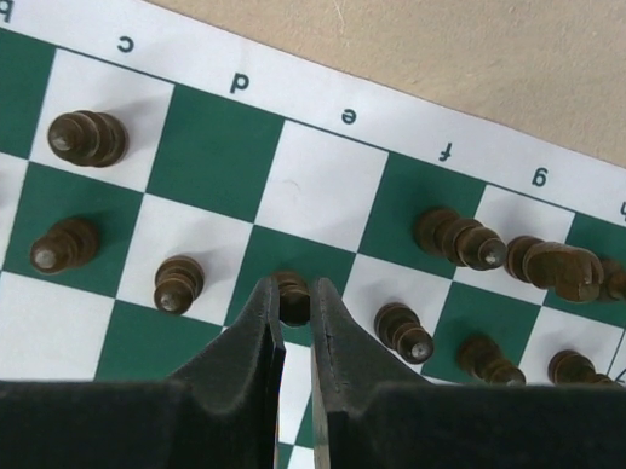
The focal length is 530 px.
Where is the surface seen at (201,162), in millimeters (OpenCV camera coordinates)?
(-37, -24, 171)

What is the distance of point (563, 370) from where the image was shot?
0.641 ft

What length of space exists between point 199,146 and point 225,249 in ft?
0.115

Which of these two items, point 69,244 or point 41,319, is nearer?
point 69,244

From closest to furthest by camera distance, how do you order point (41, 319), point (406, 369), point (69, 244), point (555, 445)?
point (555, 445) < point (406, 369) < point (69, 244) < point (41, 319)

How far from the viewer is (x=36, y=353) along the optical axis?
0.172 metres

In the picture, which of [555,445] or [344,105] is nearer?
[555,445]

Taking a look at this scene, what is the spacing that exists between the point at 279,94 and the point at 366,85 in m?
0.029

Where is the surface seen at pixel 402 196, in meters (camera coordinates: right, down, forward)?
(0.031, -0.013, 0.183)

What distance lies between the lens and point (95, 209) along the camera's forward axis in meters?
0.168

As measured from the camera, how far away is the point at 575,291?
160mm

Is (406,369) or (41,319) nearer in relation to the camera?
(406,369)

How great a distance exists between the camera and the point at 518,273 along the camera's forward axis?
186 millimetres

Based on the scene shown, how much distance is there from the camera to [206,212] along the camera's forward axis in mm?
174

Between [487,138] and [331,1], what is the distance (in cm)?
7.1

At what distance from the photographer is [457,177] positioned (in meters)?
0.185

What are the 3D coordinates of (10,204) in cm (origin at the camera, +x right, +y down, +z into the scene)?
(-9.6, -0.9, 16.4)

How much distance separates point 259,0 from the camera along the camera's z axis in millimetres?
167

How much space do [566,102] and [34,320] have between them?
7.78 inches

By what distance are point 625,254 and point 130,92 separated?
0.611 ft

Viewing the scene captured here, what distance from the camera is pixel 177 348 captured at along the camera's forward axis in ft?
0.588

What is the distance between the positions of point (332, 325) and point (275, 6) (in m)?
0.112

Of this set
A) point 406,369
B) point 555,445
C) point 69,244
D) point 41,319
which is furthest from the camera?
point 41,319
